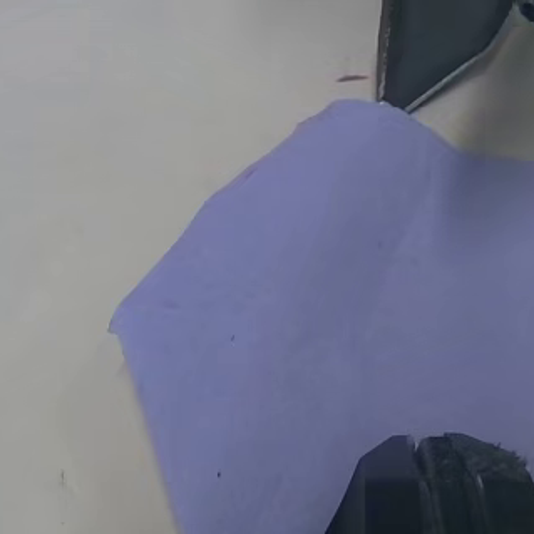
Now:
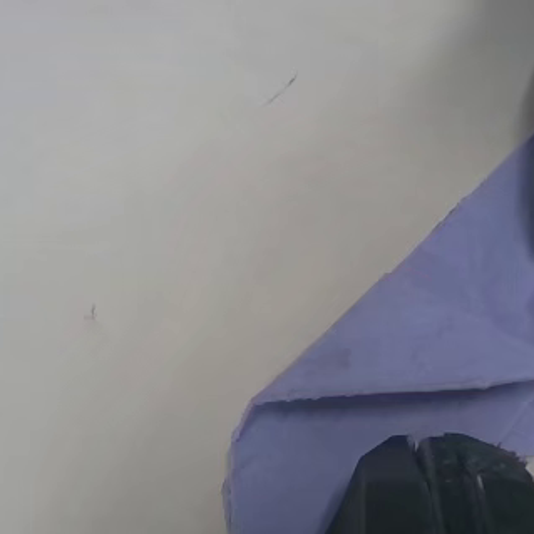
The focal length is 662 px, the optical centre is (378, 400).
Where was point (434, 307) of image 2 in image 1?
hidden
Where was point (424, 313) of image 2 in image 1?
hidden
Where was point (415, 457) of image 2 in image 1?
on the gripper
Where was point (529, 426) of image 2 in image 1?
out of view
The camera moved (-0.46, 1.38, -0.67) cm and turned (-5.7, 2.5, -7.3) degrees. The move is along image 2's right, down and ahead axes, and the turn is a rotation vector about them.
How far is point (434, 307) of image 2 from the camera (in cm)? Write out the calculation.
Same point in image 1: hidden, so can't triangulate
Estimated depth ≈ 11.5 cm
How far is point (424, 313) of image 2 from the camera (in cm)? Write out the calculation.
Same point in image 1: hidden, so can't triangulate
Estimated depth ≈ 11.4 cm
